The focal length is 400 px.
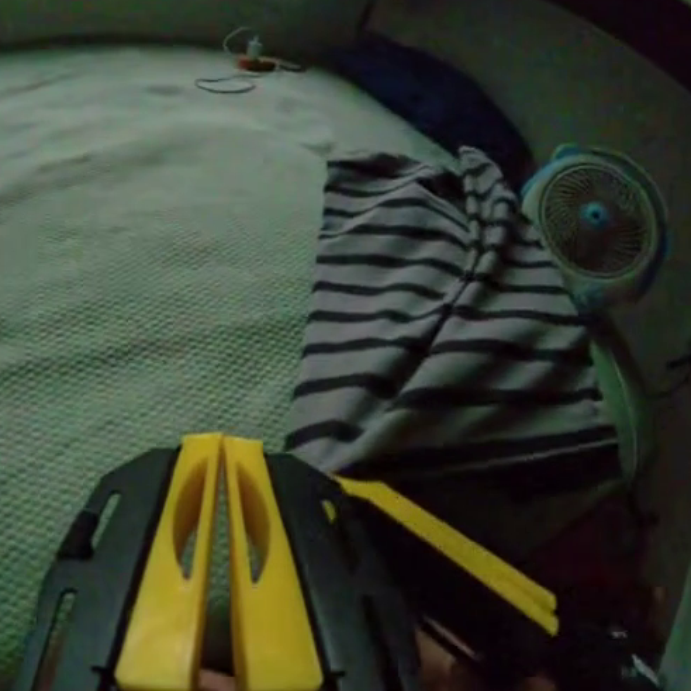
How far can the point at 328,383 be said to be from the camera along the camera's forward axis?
0.952 feet

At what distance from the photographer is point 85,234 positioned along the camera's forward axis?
37.3 cm

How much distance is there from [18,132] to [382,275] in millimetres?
623

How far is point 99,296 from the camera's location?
0.32 metres

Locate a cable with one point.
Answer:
[246, 65]

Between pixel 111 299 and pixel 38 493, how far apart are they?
194mm

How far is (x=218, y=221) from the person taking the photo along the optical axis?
0.46 m

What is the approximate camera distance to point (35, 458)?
210mm

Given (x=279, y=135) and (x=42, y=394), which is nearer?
(x=42, y=394)

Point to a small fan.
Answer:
[598,227]

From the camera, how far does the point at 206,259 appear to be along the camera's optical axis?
1.326 ft

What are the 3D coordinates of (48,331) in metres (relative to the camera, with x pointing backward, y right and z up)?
(-0.279, -0.248, 0.027)

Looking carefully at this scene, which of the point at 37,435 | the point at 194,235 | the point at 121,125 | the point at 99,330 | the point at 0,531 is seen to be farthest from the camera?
the point at 121,125

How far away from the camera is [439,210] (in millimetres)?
530

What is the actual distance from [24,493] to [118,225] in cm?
31.8

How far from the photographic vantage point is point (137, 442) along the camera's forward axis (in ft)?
0.81

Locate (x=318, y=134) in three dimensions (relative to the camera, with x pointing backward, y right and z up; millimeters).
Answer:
(-808, -30, 447)

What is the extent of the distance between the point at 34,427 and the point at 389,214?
44.5 centimetres

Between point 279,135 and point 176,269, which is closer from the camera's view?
point 176,269

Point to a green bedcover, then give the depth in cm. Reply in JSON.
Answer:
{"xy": [21, 255], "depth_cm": 32.3}
